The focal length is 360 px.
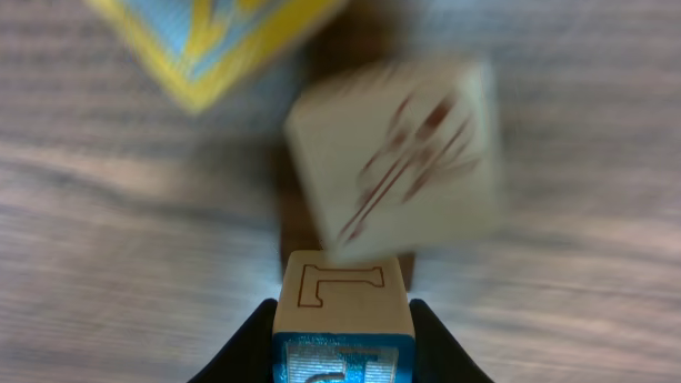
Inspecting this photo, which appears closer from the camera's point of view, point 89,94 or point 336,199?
point 336,199

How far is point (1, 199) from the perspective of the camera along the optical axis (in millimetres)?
96

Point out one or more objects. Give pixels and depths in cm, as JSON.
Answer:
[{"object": "pale block", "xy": [398, 158], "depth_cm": 5.8}, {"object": "blue block", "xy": [343, 366], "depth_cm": 7.2}, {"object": "yellow-edged block", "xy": [202, 36], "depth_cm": 5.0}]

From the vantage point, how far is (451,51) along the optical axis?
0.078 metres

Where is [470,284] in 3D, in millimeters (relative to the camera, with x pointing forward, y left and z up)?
(103, -37, -27)

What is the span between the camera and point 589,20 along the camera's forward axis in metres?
0.075

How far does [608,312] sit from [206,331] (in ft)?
0.401

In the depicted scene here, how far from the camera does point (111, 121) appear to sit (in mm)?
87

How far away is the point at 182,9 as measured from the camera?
0.049 metres

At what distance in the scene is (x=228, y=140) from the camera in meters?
0.088

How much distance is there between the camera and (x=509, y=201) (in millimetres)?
92

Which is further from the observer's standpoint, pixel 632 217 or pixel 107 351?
pixel 107 351

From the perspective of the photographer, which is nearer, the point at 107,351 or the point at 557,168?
the point at 557,168

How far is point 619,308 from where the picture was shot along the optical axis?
10.5cm

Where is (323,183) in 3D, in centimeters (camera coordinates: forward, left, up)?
(6.0, 0.3, 0.1)

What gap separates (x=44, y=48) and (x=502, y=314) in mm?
137

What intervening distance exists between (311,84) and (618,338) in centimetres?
11.8

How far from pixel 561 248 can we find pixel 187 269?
0.105 metres
